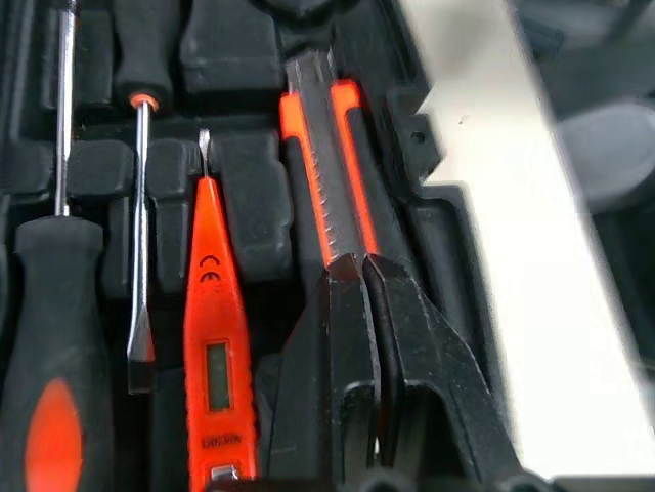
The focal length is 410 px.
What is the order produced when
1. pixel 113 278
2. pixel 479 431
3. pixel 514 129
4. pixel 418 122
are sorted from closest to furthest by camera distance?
pixel 479 431 → pixel 113 278 → pixel 418 122 → pixel 514 129

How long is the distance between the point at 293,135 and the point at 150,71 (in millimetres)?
53

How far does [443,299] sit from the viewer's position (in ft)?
0.386

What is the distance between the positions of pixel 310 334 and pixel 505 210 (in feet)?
0.378

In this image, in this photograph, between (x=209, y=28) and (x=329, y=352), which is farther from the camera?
(x=209, y=28)

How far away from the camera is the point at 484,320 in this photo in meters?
0.113

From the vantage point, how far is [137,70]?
0.440 feet

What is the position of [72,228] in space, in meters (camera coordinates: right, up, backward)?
(-0.070, 0.005, -0.110)

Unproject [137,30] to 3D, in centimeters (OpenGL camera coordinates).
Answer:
(-6.6, 7.6, -14.0)

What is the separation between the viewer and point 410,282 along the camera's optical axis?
0.079 metres

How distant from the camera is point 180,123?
0.144 metres

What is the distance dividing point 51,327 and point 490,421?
0.103 metres

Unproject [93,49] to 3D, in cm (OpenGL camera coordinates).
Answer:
(-8.2, 6.9, -14.1)

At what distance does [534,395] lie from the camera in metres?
0.132

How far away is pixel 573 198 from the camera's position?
0.161 m

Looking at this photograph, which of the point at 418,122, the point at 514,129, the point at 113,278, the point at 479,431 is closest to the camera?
the point at 479,431

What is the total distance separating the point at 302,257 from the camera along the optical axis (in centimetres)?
12.2

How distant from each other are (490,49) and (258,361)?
17.1 cm

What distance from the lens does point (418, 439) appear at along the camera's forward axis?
0.206 feet

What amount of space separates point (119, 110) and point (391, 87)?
95 millimetres

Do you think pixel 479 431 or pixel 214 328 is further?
pixel 214 328

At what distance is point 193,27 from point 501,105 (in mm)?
128

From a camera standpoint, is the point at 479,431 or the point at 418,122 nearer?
the point at 479,431
